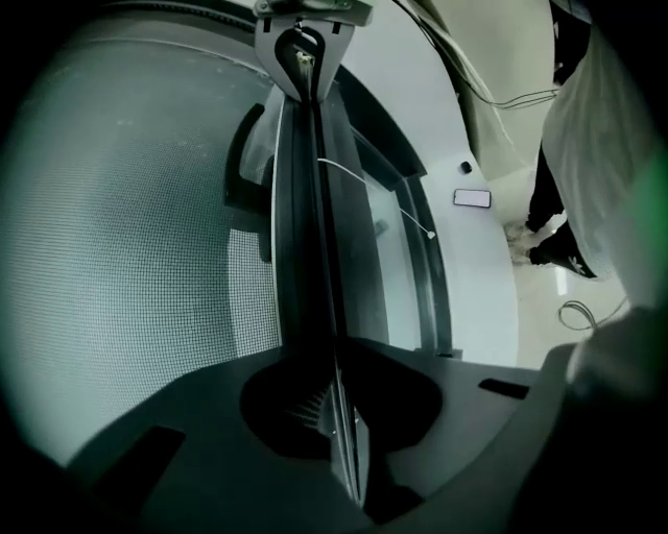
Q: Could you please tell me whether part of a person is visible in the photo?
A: Yes, on the right.
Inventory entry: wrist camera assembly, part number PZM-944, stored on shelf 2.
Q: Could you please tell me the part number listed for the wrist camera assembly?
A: The part number listed for the wrist camera assembly is PZM-944.
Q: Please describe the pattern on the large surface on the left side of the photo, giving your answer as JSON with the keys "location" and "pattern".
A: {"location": "left side", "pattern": "fine mesh-like grid"}
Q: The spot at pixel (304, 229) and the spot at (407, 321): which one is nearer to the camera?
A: The spot at pixel (304, 229) is closer.
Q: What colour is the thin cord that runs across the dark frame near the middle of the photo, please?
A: The thin cord is white.
